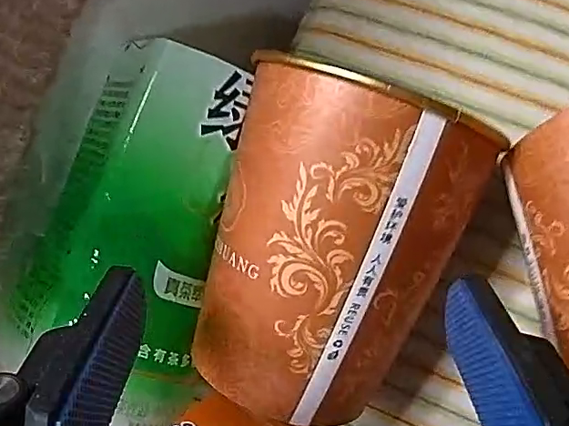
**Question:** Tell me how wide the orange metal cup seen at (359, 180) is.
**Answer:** 2.0 in

